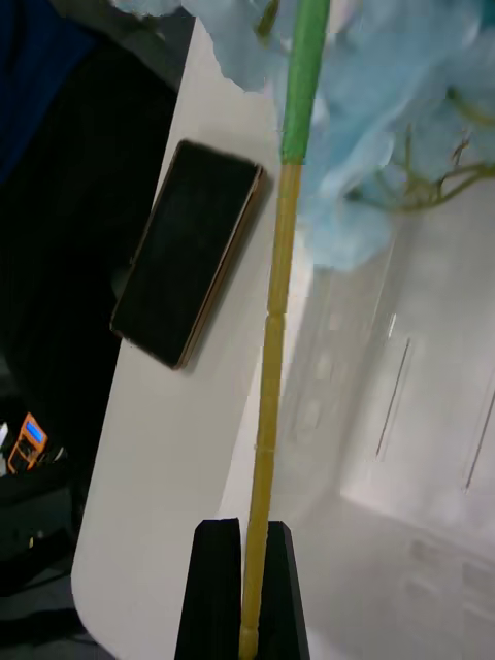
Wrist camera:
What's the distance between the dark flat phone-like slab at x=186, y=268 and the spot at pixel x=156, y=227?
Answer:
4.7 cm
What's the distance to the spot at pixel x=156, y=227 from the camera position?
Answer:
32.2 cm
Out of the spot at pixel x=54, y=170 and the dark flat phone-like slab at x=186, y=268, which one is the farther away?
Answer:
the spot at pixel x=54, y=170
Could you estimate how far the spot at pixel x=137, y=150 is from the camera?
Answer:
52.1 cm
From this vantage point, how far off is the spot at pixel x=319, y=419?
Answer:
21.4 cm
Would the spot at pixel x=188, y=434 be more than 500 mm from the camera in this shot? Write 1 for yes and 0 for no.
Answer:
0
